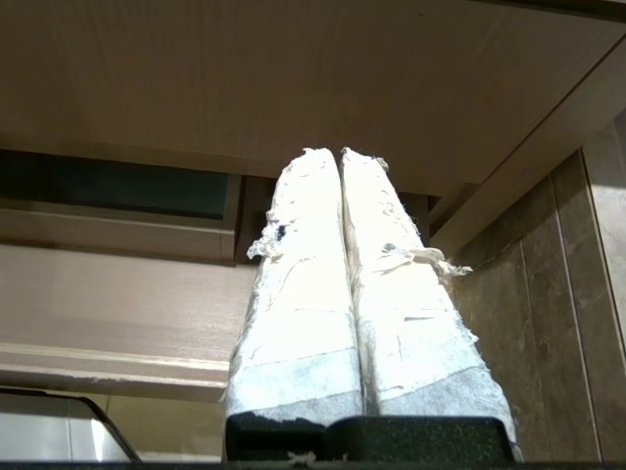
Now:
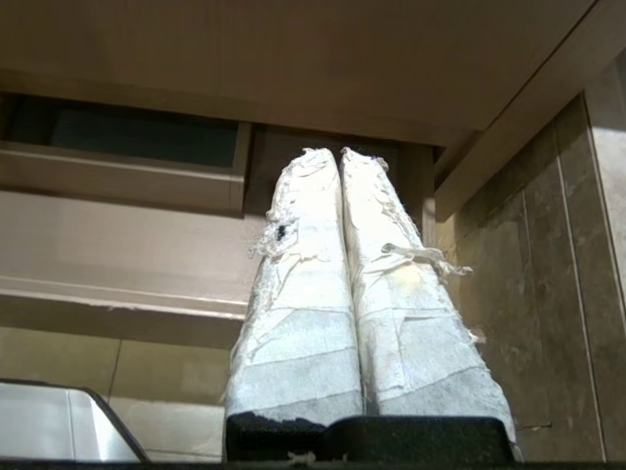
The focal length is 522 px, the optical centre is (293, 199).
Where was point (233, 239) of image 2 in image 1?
[226, 288]
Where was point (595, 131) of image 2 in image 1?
[594, 189]
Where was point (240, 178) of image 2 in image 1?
[230, 231]
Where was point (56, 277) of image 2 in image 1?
[40, 333]
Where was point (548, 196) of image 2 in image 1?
[547, 251]
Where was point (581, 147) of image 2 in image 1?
[580, 204]
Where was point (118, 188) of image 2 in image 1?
[104, 239]
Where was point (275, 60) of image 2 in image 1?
[263, 120]
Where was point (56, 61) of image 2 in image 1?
[37, 121]
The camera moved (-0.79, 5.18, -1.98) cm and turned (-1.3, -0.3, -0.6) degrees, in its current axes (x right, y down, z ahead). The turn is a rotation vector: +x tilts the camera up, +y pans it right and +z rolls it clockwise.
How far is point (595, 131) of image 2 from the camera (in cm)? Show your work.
In image 1: (594, 189)
Lens distortion: small
Corrected for the turn = (594, 189) rotated by (1.3, 0.3, 0.6) degrees = (598, 180)
Parallax in y = 180 - 131 = 49 px
Pixels from centre = 180 - 199 = -19 px
Depth = (focal length * move down - pixels from centre * move ahead) / parallax = (522 * 5.18 - (-19) * (-1.98)) / 49 = (2703.96 - 37.62) / 49 = 2666.34 / 49 = 54.4 cm
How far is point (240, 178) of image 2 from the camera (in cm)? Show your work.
In image 1: (230, 231)
Lens distortion: small
Corrected for the turn = (230, 231) rotated by (1.3, 0.3, 0.6) degrees = (233, 218)
Parallax in y = 218 - 178 = 40 px
Pixels from centre = 218 - 199 = 19 px
Depth = (focal length * move down - pixels from centre * move ahead) / parallax = (522 * 5.18 - 19 * (-1.98)) / 40 = (2703.96 - (-37.62)) / 40 = 2741.58 / 40 = 68.5 cm
